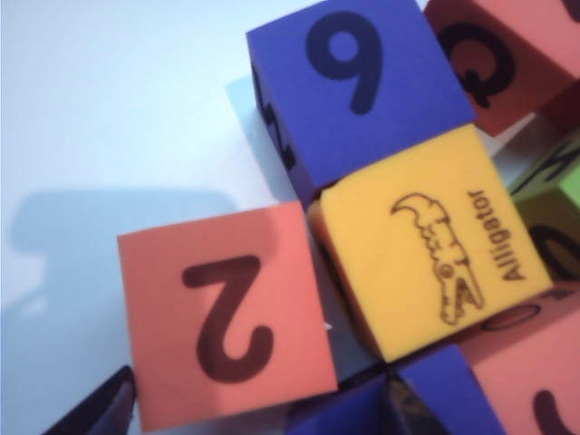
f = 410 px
### Would the spot at pixel column 77, row 234 be more than 0.3m from the camera in this shot? Reply YES or NO.
NO

### Would the spot at pixel column 259, row 80 be more than 0.05m from the camera in this shot? Reply YES or NO.
YES

### Would the spot at pixel column 509, row 235 be more than 0.08m from the camera in this shot? Reply YES or NO.
YES

### Would the spot at pixel column 263, row 146 be more than 0.1m from the camera in this shot? Reply YES or NO.
YES

### Would the spot at pixel column 33, row 345 be more than 0.1m from the camera in this shot? Reply YES or NO.
YES

### Would the spot at pixel column 55, row 191 be more than 0.07m from the camera in this shot? Reply YES or NO.
YES

